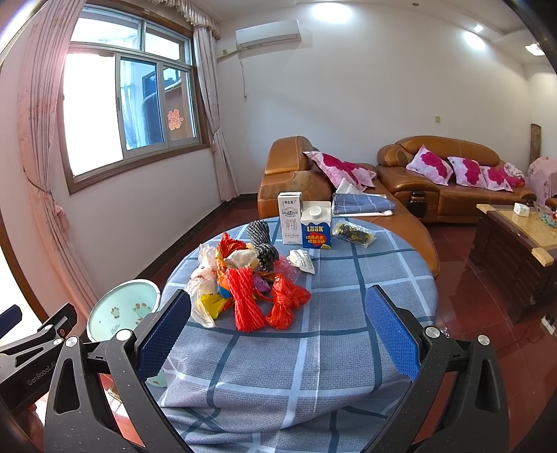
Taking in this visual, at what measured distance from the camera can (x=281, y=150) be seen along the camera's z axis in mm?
1624

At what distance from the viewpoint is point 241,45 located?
2.052 meters

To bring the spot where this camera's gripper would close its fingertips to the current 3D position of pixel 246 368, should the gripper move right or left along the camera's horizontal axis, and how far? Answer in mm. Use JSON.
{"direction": "left", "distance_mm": 40}

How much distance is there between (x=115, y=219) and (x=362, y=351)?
61.55 inches

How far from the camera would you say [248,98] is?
2.401 meters

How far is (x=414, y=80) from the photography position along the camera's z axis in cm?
184.4

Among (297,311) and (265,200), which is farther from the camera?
(265,200)

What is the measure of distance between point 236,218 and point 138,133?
149.5 centimetres

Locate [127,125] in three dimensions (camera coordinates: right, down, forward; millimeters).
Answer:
(-1200, -837, 1283)

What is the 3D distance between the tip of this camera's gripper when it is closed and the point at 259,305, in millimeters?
265

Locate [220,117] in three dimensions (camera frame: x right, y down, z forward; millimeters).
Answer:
(-732, -1482, 2545)

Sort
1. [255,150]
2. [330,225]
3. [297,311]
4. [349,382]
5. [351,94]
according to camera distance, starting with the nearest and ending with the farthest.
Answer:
[349,382] < [297,311] < [330,225] < [351,94] < [255,150]

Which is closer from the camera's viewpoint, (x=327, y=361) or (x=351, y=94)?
(x=327, y=361)

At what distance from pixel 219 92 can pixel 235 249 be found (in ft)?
9.224

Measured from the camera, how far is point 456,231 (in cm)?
153.7

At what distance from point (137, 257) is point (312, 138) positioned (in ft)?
7.542

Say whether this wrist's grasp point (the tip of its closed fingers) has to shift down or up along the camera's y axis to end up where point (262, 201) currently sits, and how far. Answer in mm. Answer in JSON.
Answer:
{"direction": "up", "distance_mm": 207}

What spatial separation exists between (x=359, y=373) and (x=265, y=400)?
0.401 ft

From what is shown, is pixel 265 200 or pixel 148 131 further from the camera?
pixel 148 131

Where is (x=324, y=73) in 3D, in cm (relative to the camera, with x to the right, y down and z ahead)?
(60.1, -192.0, 209.7)

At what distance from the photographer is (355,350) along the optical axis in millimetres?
249

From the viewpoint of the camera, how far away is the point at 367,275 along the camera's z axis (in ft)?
1.314

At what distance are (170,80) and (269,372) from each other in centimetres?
258.5

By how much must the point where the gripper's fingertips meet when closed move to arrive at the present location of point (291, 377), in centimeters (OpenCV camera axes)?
(1.9, 15.2, 9.6)

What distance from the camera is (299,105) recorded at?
2343 mm

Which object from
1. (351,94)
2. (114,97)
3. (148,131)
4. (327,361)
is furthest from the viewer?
(351,94)

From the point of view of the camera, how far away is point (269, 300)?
35.9 centimetres
